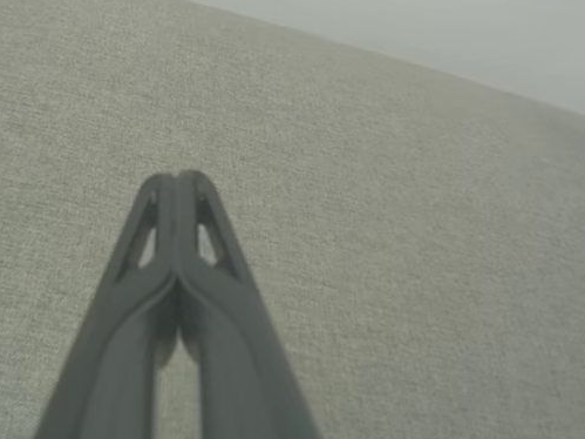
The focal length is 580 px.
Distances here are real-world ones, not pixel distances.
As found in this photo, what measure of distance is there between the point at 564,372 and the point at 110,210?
215 mm

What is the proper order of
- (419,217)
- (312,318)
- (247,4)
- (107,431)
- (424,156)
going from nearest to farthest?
(107,431) < (312,318) < (419,217) < (424,156) < (247,4)

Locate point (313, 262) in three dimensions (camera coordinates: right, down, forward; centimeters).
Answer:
(0.9, 1.8, 27.0)

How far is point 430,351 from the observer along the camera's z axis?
263mm

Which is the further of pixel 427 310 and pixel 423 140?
pixel 423 140

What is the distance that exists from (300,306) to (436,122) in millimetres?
218

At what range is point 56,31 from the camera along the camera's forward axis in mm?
335

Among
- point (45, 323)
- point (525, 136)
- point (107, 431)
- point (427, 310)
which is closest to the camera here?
point (107, 431)

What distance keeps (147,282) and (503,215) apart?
0.309 m

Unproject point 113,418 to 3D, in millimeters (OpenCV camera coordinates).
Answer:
(-20, 22, 63)

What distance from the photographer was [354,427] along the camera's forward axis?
22.6 cm

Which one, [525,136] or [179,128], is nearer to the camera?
[179,128]

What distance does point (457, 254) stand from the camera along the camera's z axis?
0.315 metres

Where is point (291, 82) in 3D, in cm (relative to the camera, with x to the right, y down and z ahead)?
(-0.1, -9.3, 38.9)

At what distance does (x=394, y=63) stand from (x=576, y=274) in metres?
0.219

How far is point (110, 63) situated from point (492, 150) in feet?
0.861

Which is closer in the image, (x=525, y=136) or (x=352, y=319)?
(x=352, y=319)

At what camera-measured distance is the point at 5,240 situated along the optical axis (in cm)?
21.5

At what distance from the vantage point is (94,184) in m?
0.251

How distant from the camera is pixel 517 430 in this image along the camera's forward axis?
10.08 inches

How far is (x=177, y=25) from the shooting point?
40.1 centimetres

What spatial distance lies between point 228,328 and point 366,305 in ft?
0.645

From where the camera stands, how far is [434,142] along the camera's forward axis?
1.284 ft
